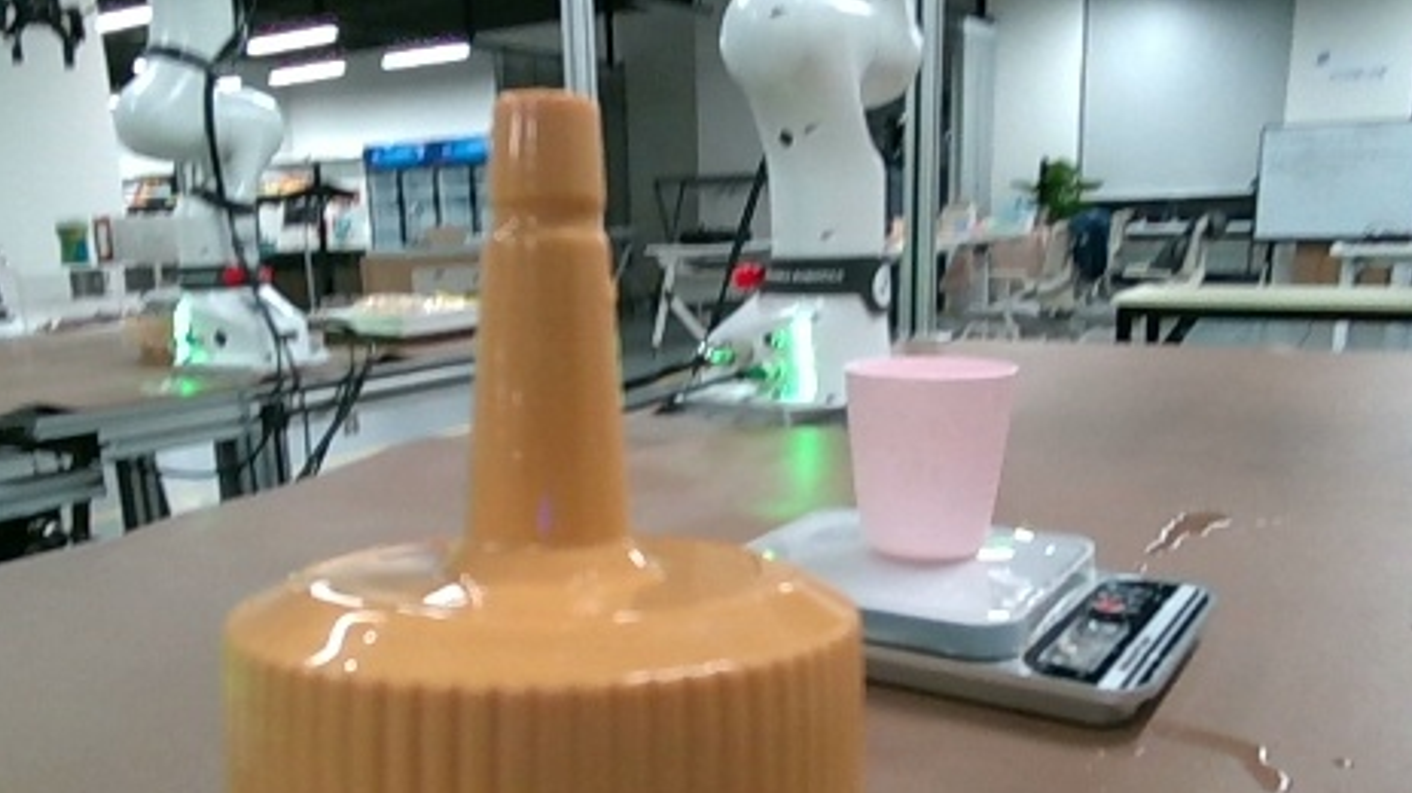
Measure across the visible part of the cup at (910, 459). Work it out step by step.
True size ~ 6.4 cm
Edge pixels: (852, 459), (1001, 459)
Size in the image = 1001 - 852 = 149 px
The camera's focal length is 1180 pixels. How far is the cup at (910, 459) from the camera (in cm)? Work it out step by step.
Depth = focal length * true size / size in the image = 1180 * 6.4 / 149 = 50.7 cm
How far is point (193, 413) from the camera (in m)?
1.493
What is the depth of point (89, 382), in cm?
160.2
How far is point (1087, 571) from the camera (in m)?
0.545
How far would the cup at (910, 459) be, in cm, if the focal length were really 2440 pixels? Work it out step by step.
Depth = focal length * true size / size in the image = 2440 * 6.4 / 149 = 104.8 cm
